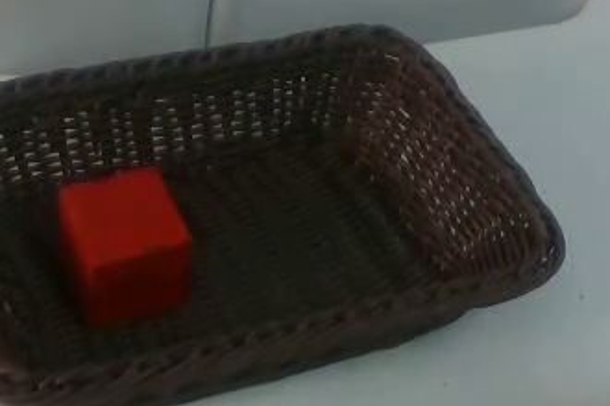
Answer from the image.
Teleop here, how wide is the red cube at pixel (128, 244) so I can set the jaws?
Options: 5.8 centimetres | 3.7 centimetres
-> 5.8 centimetres
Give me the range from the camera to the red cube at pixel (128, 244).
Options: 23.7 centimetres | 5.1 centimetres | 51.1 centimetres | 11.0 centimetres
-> 51.1 centimetres
